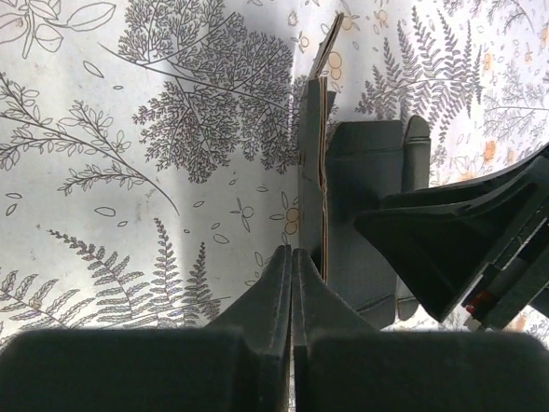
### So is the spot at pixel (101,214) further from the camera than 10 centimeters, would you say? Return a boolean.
true

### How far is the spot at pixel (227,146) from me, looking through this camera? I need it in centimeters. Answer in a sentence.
The range from the camera to the spot at pixel (227,146) is 20.7 centimeters.

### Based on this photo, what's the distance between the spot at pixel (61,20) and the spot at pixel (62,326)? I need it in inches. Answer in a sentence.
Taking depth into account, the spot at pixel (61,20) and the spot at pixel (62,326) are 4.9 inches apart.

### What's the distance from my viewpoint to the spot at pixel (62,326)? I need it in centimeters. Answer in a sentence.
Seen from the camera, the spot at pixel (62,326) lies at a depth of 17.7 centimeters.

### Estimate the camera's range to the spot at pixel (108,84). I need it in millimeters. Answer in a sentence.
The camera sees the spot at pixel (108,84) at a depth of 171 millimeters.

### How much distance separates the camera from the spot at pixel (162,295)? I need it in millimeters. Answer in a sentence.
Seen from the camera, the spot at pixel (162,295) lies at a depth of 201 millimeters.

